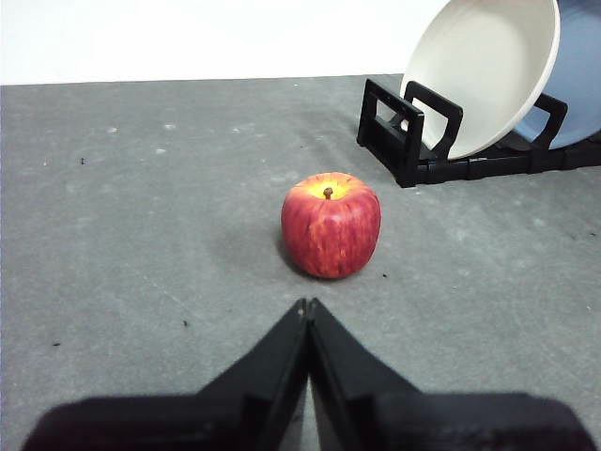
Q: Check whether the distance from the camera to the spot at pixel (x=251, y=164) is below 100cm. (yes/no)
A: yes
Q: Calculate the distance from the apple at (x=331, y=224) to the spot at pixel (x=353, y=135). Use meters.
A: approx 0.304m
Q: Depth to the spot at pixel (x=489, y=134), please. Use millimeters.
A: I'd say 421mm.
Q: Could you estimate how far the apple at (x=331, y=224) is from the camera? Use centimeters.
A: Approximately 27.7cm.
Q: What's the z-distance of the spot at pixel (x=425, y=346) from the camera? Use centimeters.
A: Somewhere near 26.9cm.
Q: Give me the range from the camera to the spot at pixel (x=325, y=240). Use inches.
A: I'd estimate 11.0in.
